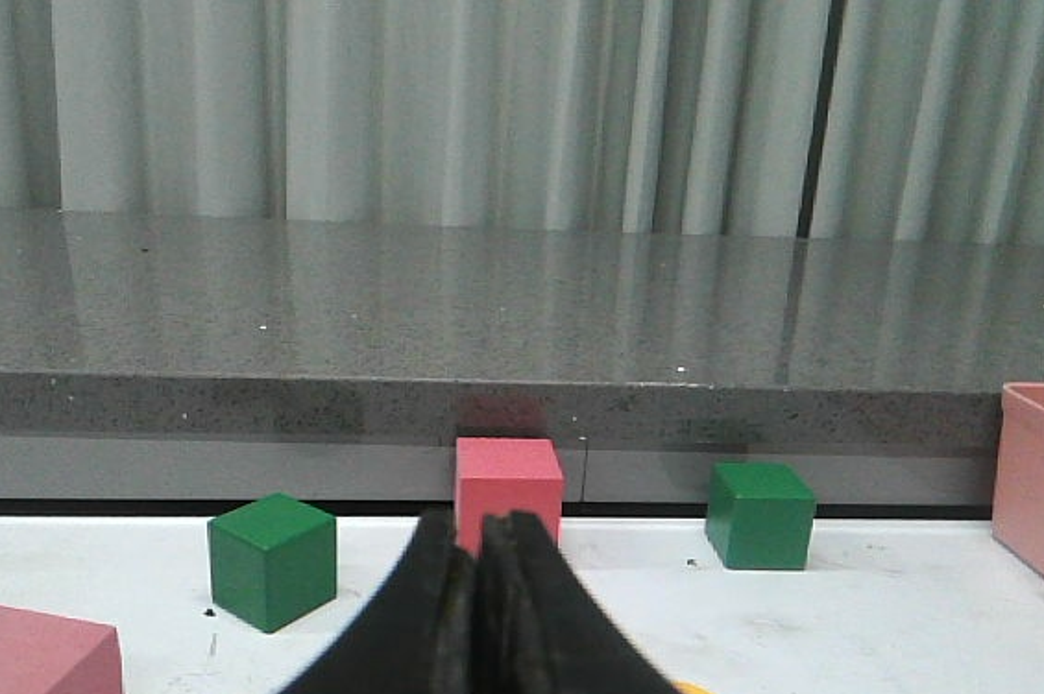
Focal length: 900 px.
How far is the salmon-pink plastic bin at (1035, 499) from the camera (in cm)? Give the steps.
Real size ≈ 11.5 cm
Edges: (1035, 384), (1035, 567)
Apparent size = 567 - 384 = 183 px
Depth = focal length * real size / apparent size = 900 * 11.5 / 183 = 56.6 cm
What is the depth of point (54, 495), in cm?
58.1
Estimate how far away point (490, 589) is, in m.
0.110
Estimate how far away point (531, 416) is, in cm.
57.7
